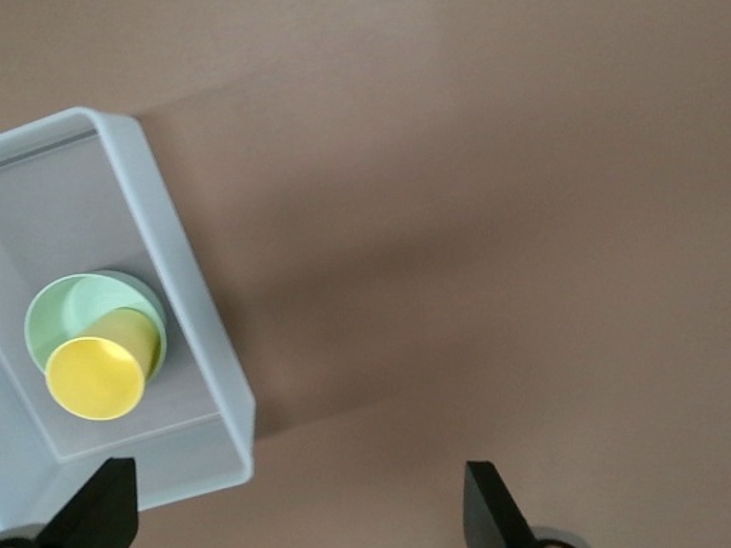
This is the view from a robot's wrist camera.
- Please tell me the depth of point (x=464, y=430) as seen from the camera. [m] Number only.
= 0.583
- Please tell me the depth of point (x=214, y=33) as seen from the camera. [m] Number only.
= 0.444
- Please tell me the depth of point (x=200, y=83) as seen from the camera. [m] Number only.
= 0.456
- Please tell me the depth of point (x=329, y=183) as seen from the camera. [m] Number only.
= 0.491
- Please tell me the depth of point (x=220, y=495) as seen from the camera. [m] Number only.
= 0.592
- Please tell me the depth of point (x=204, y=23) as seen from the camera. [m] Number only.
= 0.441
